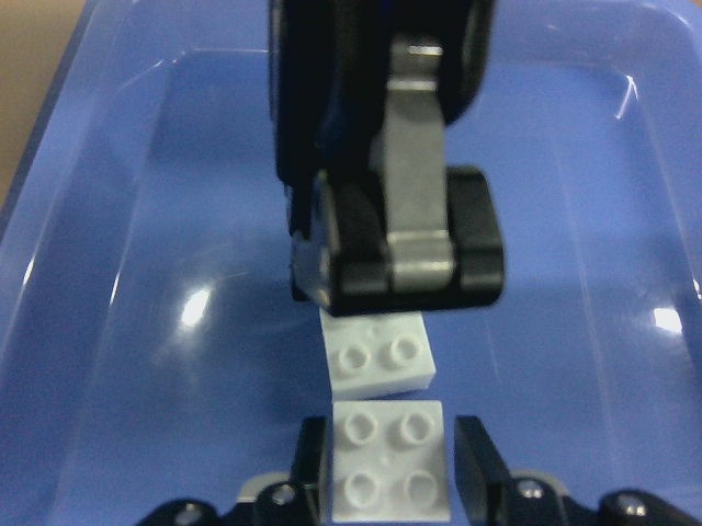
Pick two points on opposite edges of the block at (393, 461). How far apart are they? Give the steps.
True size ≈ 3.0 cm
Edges: (333, 461), (444, 461)
Size in the image = 444 − 333 = 111 px
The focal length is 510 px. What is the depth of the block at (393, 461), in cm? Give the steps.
Distance = focal length × true size / size in the image = 510 × 3.0 / 111 = 13.8 cm
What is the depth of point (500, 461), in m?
0.127
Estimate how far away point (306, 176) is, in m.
0.109
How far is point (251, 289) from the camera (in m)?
0.187
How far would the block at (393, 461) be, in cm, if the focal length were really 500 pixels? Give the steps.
Distance = focal length × true size / size in the image = 500 × 3.0 / 111 = 13.5 cm
